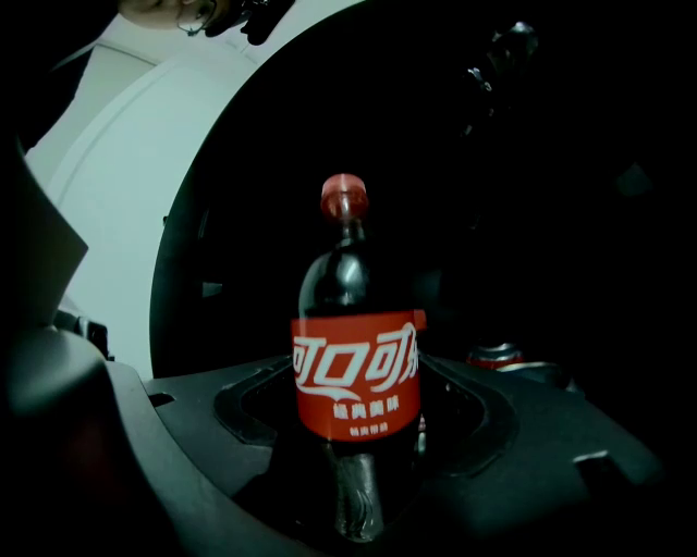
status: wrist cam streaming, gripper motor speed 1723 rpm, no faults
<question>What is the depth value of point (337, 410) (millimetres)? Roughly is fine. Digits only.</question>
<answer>53</answer>
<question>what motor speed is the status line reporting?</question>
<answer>The gripper motor speed is 1723 rpm.</answer>
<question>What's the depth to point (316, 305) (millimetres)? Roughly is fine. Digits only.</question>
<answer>67</answer>
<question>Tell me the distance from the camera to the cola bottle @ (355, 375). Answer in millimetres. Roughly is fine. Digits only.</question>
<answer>54</answer>
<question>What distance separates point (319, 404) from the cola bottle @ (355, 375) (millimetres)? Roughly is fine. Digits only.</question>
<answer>21</answer>
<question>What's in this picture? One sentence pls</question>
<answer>A red-labelled cola bottle standing upright in a dark setting, seen from a wide-angle camera with black hardware around the lower edge.</answer>
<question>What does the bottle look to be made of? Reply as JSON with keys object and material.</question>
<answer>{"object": "bottle", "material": "plastic"}</answer>
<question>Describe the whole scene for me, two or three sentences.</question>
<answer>A cola bottle with a red cap and a red label with white Chinese lettering stands upright in the middle, in front of a dark gripper-like part. Most of the background is very dark, with a pale curved area at the upper left and part of a person's face at the top edge. Behind the bottle on the right, the top of something red and silver, like a can, is just visible.</answer>
